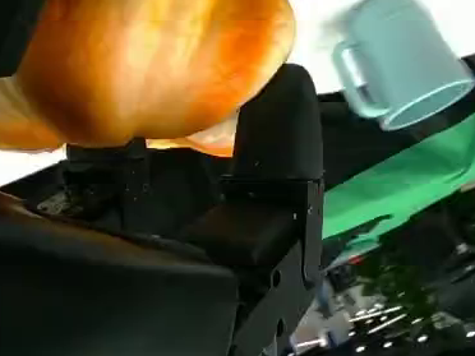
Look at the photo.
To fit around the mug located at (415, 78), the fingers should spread nine centimetres.
